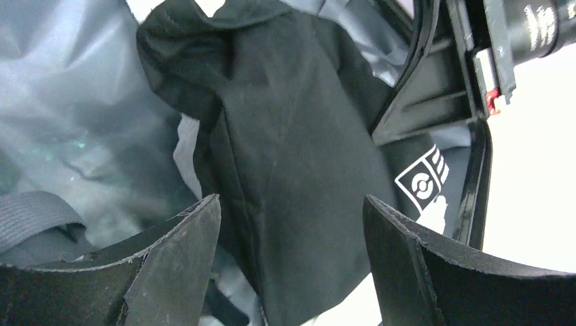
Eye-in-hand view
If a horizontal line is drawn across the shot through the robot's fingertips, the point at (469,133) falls above it.
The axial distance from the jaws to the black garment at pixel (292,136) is 6.0 cm.
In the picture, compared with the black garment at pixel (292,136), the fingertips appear lower.
